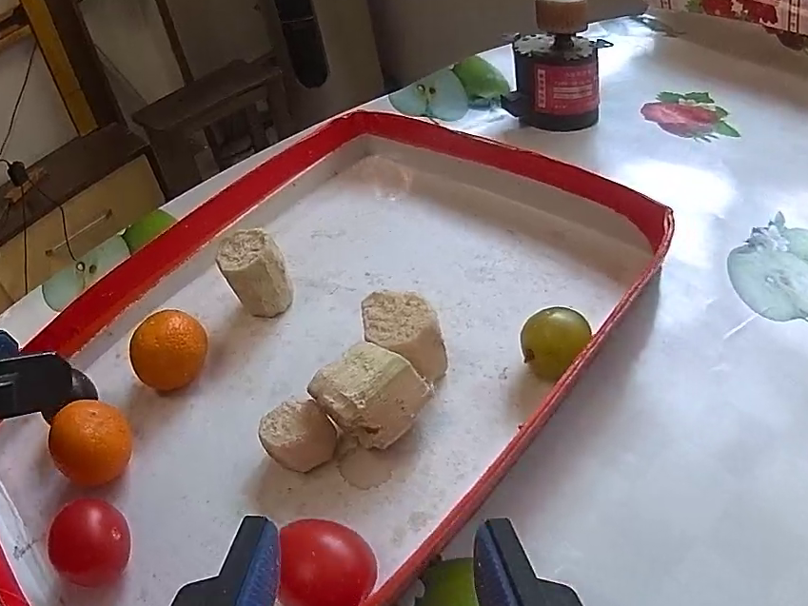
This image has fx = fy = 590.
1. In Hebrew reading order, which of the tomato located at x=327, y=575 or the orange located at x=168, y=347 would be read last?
the orange
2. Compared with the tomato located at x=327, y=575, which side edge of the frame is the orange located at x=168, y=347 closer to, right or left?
left
